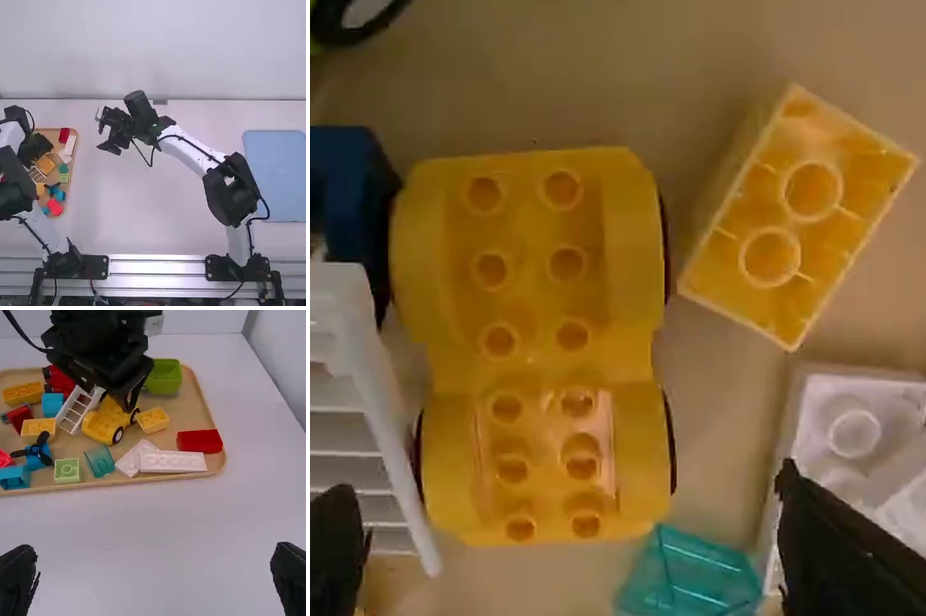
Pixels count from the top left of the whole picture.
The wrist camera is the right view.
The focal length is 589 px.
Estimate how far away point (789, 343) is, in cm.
12.9
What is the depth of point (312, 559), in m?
0.077
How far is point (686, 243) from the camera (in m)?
0.134
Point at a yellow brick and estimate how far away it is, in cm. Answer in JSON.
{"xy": [798, 218], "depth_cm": 12.5}
